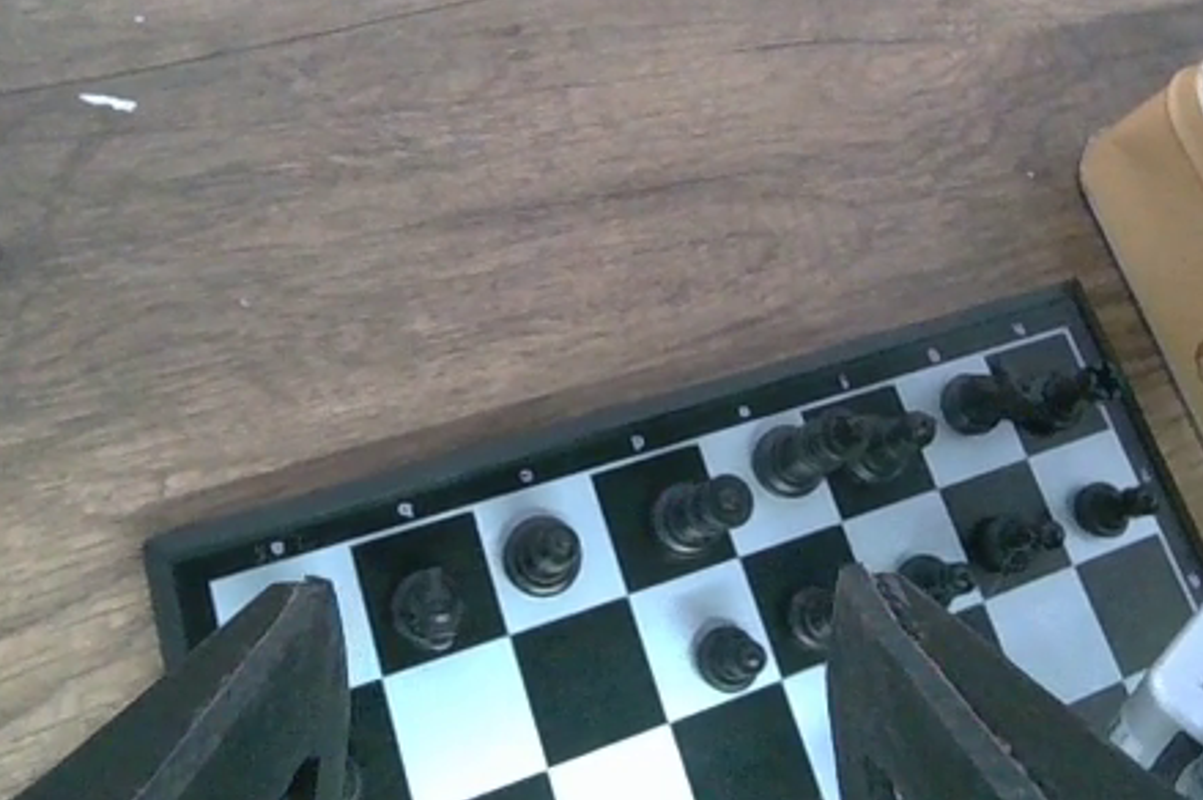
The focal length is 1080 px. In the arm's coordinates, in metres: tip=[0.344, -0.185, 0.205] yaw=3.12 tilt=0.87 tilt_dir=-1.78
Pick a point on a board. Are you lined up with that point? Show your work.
Board: pixel (552, 760)
Spot straight below the gripper: (430, 695)
Gap right in the picture: about 0.029 m
Gap up in the picture: about -0.014 m
Picture right, in the arm's axes = (cos(yaw), sin(yaw)) = (cos(3.12), sin(3.12)) = (-1.000, 0.022)
Picture up, in the arm's axes = (-sin(yaw), cos(yaw)) = (-0.022, -1.000)
Move = gap right * picture right + gap up * picture up = 0.029 * (-1.000, 0.022) + (-0.014) * (-0.022, -1.000) = (-0.029, 0.015) m
Goal = tip + move = (0.344, -0.185) + (-0.029, 0.015) = (0.315, -0.170) m
Distance to move = sqrt((-0.029)^2 + 0.015^2) = 0.033 m
Lined up (within 0.02 m)? 0.033 >= 0.02, so no
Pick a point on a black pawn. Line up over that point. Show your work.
Black pawn: pixel (546, 554)
Spot straight below the gripper: (430, 695)
Gap right in the picture: about 0.025 m
Gap up in the picture: about 0.032 m
Picture right, in the arm's axes = (cos(yaw), sin(yaw)) = (cos(3.12), sin(3.12)) = (-1.000, 0.022)
Picture up, in the arm's axes = (-sin(yaw), cos(yaw)) = (-0.022, -1.000)
Move = gap right * picture right + gap up * picture up = 0.025 * (-1.000, 0.022) + 0.032 * (-0.022, -1.000) = (-0.026, -0.031) m
Goal = tip + move = (0.344, -0.185) + (-0.026, -0.031) = (0.318, -0.216) m
Distance to move = sqrt((-0.026)^2 + (-0.031)^2) = 0.040 m
Already lined up (within 0.02 m)? 0.040 >= 0.02, so no
